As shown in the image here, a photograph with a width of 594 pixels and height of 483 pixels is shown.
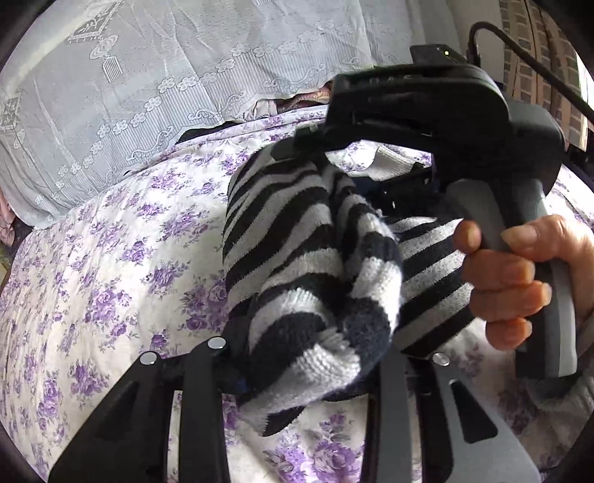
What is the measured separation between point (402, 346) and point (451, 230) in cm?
11.5

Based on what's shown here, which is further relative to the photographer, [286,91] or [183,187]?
[286,91]

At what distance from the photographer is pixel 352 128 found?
0.339ft

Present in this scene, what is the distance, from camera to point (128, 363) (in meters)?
0.143

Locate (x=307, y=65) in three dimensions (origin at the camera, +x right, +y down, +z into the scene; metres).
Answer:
(0.028, -0.457, 0.462)

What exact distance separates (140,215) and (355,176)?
0.334 metres

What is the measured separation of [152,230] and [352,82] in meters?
0.326

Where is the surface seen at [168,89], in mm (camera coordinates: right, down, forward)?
(-338, -404, 433)

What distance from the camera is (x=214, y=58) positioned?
41.7cm

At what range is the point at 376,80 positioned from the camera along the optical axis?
0.075 metres

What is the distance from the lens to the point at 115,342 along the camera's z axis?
15.5 cm

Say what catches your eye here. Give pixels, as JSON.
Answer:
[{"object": "black-and-grey striped knitted sweater", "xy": [297, 268]}, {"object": "white embroidered lace cloth", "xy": [167, 74]}]

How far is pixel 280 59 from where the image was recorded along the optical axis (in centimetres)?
44.2

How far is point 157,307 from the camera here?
0.625 ft

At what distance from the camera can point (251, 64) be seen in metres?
0.448

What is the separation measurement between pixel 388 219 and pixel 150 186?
0.422 m

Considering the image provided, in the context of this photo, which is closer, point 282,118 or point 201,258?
point 201,258

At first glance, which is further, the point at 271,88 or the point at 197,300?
the point at 271,88
